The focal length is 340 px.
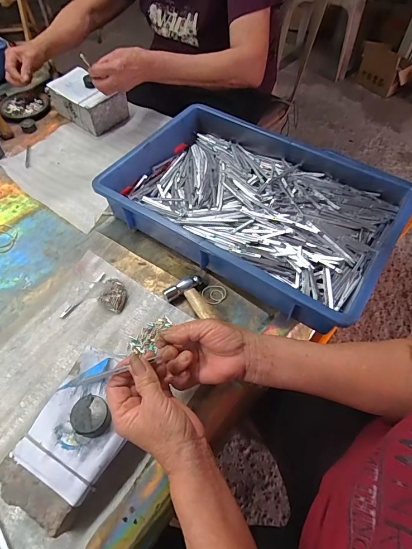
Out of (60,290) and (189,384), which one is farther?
(60,290)

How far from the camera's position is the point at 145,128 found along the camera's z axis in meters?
0.710

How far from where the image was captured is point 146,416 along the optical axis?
302mm

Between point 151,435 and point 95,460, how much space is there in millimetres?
90

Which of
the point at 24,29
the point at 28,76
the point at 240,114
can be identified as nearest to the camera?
the point at 28,76

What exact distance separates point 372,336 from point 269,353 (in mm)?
771

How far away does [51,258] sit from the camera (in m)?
0.537

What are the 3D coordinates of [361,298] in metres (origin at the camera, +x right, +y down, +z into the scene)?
(0.187, 0.029, 0.412)

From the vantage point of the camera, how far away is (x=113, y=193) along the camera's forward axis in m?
0.510

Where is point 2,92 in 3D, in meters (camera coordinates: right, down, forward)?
(-0.491, -0.438, 0.799)

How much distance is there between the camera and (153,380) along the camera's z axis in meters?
0.325

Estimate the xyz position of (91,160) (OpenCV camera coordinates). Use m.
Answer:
(-0.229, -0.227, 0.663)

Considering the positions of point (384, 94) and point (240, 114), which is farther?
point (384, 94)

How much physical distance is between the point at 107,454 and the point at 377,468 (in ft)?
0.823

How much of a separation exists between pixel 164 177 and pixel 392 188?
0.378 m

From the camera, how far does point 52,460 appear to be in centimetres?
33.8

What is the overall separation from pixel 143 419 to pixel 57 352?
19.7cm

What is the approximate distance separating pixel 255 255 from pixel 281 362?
0.561ft

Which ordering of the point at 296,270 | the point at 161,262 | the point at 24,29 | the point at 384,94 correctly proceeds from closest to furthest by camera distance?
the point at 296,270 → the point at 161,262 → the point at 384,94 → the point at 24,29

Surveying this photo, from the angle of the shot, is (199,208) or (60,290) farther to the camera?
(199,208)

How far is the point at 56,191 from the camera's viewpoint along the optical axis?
0.601 metres

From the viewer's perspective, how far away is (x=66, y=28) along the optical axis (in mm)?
800

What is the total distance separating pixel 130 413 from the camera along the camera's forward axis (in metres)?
0.316
